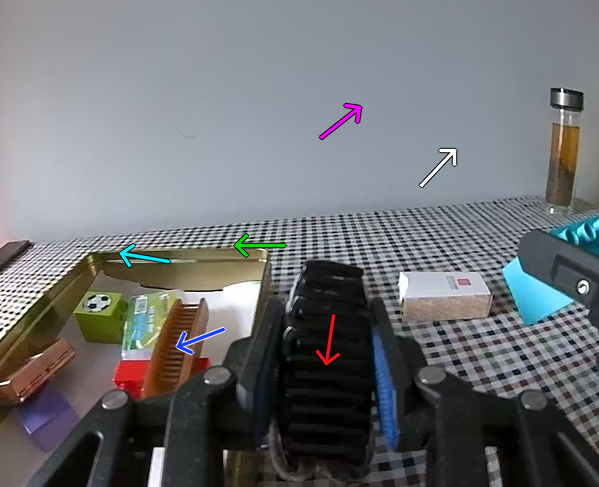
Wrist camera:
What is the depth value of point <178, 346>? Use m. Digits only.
0.186
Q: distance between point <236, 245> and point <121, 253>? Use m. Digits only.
0.162
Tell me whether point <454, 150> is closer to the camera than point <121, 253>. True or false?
false
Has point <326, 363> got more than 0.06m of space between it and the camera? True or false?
true
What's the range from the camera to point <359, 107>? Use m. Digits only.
0.467
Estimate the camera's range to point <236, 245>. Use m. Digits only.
0.439
